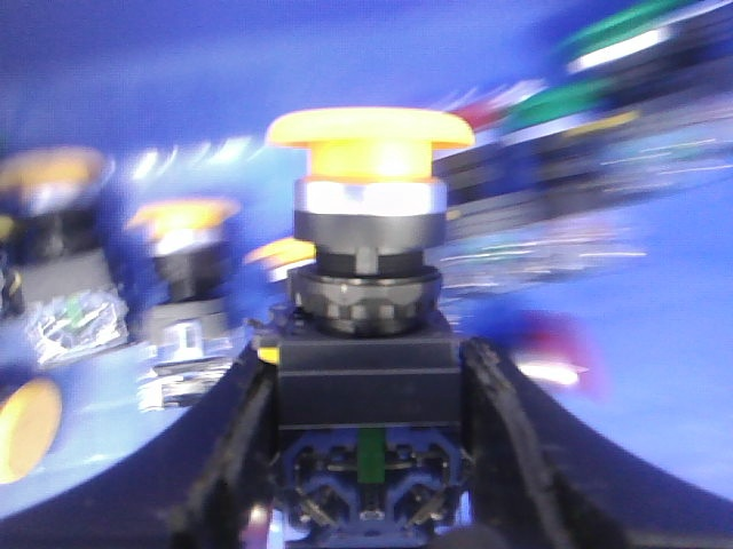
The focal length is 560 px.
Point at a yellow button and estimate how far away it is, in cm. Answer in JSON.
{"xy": [31, 411], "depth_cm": 22.2}
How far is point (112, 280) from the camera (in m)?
0.233
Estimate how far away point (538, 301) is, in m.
0.259
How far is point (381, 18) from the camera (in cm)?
26.8
